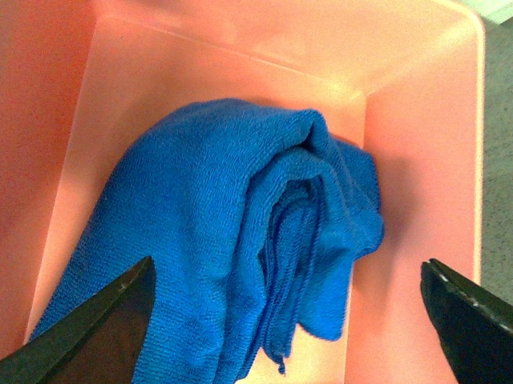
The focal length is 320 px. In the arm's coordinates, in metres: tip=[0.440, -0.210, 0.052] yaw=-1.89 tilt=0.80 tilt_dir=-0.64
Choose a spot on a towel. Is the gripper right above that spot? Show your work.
Towel: at (240, 239)
Going straight down, the gripper lands at: (228, 266)
Gap right in the image ≈ 0.006 m
Gap up in the image ≈ 0.015 m
Image right, in the arm's axes = (cos(yaw), sin(yaw)) = (cos(-1.89), sin(-1.89)) = (-0.314, -0.949)
Image up, in the arm's axes = (-sin(yaw), cos(yaw)) = (0.949, -0.314)
Move = gap right * image right + gap up * image up = 0.006 * (-0.314, -0.949) + 0.015 * (0.949, -0.314) = (0.012, -0.010) m
New position = tip + move = (0.440, -0.210) + (0.012, -0.010) = (0.452, -0.220) m
Distance to move = sqrt(0.012^2 + (-0.010)^2) = 0.016 m
Lined up (within 0.02 m)? 0.016 < 0.02, so yes
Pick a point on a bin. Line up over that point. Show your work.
Bin: at (417, 192)
Going straight down, the gripper lands at: (228, 266)
Gap right in the image ≈ 0.120 m
Gap up in the image ≈ 0.048 m
Image right, in the arm's axes = (cos(yaw), sin(yaw)) = (cos(-1.89), sin(-1.89)) = (-0.314, -0.949)
Image up, in the arm's axes = (-sin(yaw), cos(yaw)) = (0.949, -0.314)
Move = gap right * image right + gap up * image up = 0.120 * (-0.314, -0.949) + 0.048 * (0.949, -0.314) = (0.008, -0.129) m
New position = tip + move = (0.440, -0.210) + (0.008, -0.129) = (0.448, -0.339) m
Distance to move = sqrt(0.008^2 + (-0.129)^2) = 0.129 m
Already lined up (within 0.02 m)? 0.129 >= 0.02, so no
